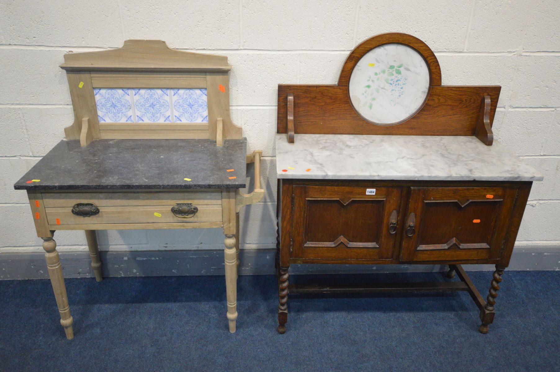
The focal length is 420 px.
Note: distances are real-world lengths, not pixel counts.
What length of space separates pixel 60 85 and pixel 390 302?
6.35ft

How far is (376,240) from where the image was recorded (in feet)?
5.92

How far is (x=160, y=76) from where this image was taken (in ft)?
6.30

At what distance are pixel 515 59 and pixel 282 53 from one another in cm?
110

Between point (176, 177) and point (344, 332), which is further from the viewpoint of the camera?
point (344, 332)

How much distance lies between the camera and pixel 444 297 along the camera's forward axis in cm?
225

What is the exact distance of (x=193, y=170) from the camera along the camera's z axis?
1.66m

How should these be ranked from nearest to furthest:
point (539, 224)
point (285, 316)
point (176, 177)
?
1. point (176, 177)
2. point (285, 316)
3. point (539, 224)

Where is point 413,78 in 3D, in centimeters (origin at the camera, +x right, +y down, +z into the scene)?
(62, -50, 197)

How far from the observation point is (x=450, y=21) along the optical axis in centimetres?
191

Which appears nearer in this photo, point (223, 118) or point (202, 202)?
point (202, 202)

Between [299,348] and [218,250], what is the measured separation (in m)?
0.73

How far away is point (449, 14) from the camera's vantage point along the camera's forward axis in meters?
1.89

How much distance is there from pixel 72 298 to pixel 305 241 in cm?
131

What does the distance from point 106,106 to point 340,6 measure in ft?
3.80

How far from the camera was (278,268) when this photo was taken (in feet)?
7.62

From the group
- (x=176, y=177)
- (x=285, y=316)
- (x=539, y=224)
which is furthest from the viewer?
(x=539, y=224)

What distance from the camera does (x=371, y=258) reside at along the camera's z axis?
1840 millimetres

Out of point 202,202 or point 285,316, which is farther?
point 285,316

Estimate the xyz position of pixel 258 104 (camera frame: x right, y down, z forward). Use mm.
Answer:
(-104, -390, 2033)

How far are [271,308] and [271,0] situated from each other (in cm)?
147

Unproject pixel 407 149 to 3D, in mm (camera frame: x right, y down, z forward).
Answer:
(560, -162, 1861)

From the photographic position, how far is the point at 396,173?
1.62 metres
